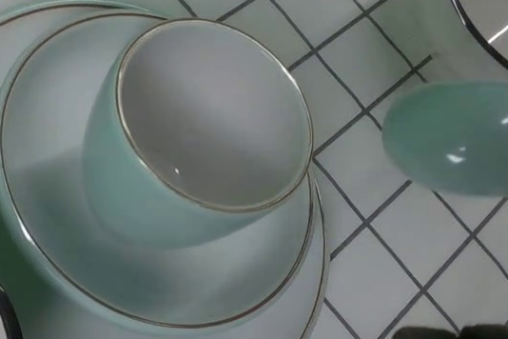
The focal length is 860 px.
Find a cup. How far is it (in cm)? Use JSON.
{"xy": [197, 147], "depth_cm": 33.2}
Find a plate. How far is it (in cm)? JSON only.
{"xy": [193, 289], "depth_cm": 32.2}
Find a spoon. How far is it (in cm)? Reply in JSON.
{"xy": [480, 137], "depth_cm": 26.2}
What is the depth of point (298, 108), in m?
0.293
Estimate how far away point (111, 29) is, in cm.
32.7
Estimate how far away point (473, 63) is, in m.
0.415
